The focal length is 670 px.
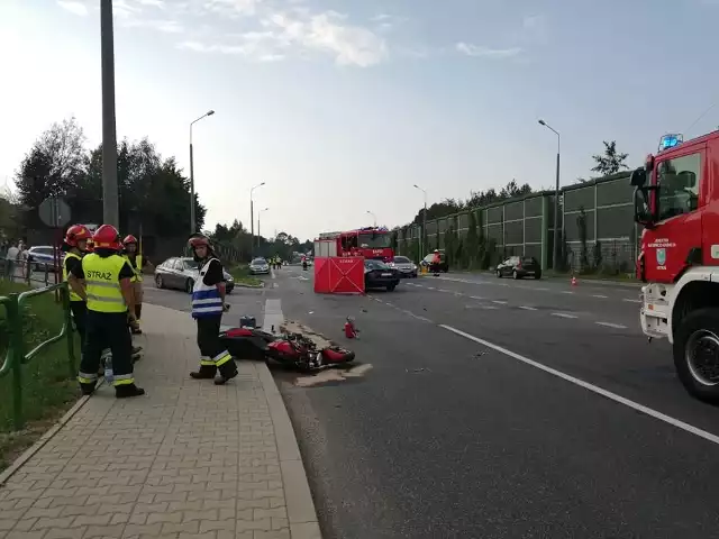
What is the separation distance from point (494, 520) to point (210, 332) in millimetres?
4807

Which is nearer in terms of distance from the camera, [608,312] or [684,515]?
[684,515]

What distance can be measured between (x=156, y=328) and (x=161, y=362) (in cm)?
440

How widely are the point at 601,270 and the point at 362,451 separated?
1611 inches

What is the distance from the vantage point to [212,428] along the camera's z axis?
611 cm

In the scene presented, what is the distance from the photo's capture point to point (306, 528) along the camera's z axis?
3.95 metres

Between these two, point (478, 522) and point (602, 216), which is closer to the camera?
point (478, 522)

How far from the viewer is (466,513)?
438 centimetres

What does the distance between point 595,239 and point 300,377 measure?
3987 cm

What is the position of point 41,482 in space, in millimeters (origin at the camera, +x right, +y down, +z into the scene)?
(-2177, 1455, 4605)

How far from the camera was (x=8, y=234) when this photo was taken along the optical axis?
166ft

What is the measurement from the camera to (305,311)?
63.2ft

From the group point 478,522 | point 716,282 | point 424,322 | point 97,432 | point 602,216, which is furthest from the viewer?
point 602,216

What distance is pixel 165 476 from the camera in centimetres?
477

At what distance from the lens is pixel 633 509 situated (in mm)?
4422

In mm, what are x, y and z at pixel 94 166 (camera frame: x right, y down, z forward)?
(-26110, -10145, 66500)

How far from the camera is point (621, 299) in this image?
77.3 ft

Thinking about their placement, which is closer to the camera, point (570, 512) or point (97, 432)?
point (570, 512)

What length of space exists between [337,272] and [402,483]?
77.5 ft

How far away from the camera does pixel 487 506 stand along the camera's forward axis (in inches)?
177

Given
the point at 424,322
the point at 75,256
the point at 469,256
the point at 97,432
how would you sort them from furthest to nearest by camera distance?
the point at 469,256
the point at 424,322
the point at 75,256
the point at 97,432

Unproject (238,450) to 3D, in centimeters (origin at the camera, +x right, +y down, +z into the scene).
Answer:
(-97, 146, 541)

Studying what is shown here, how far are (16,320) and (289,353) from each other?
4123 millimetres
